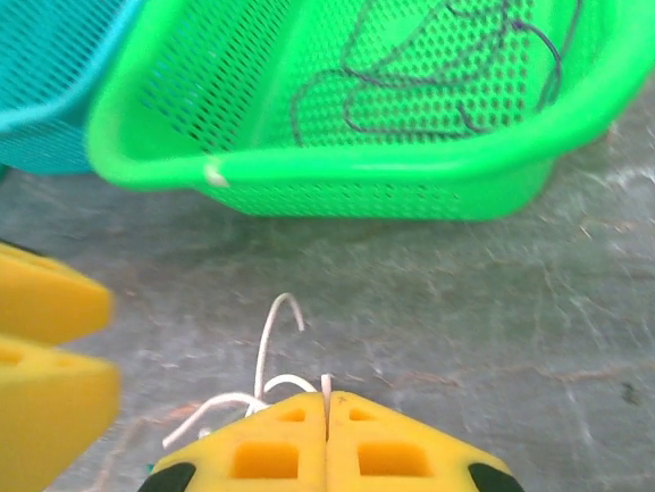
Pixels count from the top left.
### Give the depth of point (571, 300) relative to the camera. In inches, please. Answer in JSON.
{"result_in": 7.6}

### Give me the direct distance from point (131, 13) to point (481, 350). In inches, please. Answer in JSON.
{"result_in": 10.9}

### Let me know the depth of point (58, 241). In inches, please. Answer in JSON.
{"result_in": 14.9}

